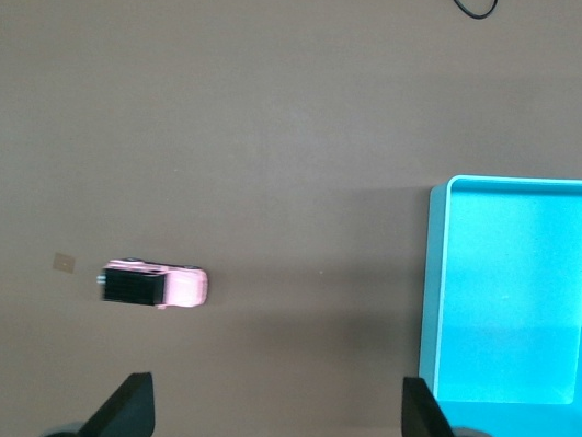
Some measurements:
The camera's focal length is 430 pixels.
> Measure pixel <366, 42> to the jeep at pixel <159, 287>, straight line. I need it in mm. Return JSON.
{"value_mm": 412}
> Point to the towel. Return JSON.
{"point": null}
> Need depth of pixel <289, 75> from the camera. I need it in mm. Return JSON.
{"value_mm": 571}
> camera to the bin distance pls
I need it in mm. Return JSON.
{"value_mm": 499}
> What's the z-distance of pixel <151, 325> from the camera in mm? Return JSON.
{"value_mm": 592}
